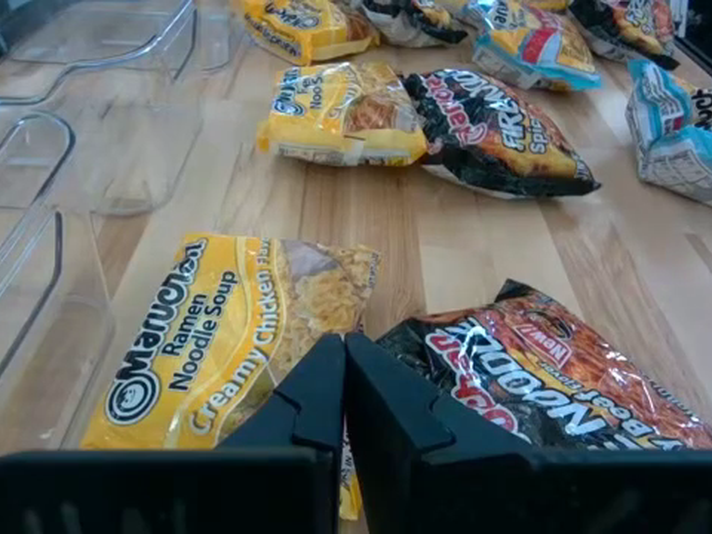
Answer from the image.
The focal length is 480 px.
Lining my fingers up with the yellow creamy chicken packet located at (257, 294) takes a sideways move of 1 inch left.
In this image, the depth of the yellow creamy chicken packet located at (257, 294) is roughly 9 inches.
